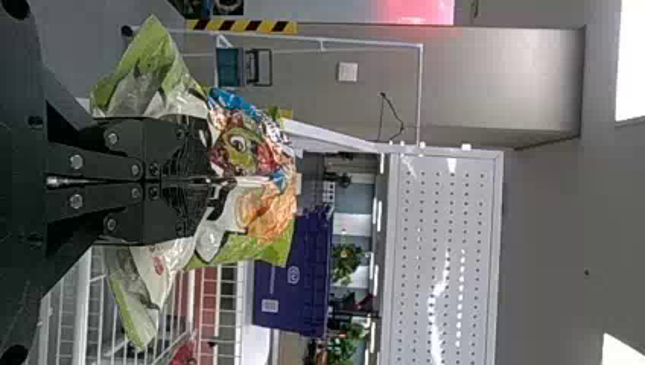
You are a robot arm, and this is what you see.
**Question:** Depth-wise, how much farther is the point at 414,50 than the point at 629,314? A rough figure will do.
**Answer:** 50 centimeters

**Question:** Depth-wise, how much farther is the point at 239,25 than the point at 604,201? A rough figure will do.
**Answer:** 37 centimeters

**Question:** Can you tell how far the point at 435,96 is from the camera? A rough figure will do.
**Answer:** 220 centimeters

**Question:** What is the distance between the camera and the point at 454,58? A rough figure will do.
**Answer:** 219 centimeters

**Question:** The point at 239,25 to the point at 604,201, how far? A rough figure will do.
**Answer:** 254 centimeters

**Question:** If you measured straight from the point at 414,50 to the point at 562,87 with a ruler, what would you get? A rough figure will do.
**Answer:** 98 centimeters

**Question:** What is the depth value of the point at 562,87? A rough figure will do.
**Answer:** 212 centimeters

